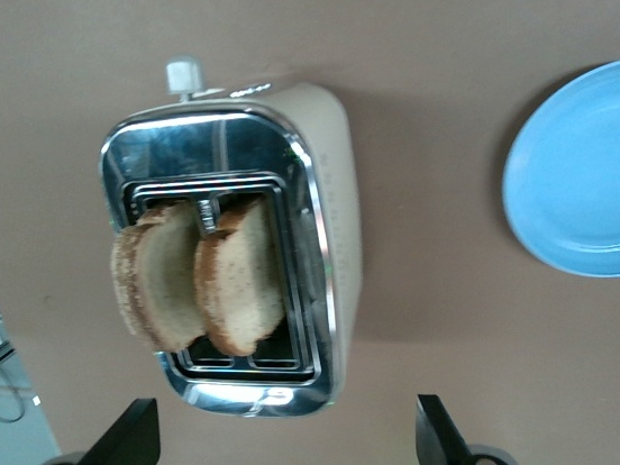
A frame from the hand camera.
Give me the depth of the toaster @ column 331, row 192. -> 11.7 inches
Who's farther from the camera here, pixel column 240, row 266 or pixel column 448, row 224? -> Pixel column 448, row 224
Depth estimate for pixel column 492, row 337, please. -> 19.1 inches
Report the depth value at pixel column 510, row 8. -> 14.3 inches
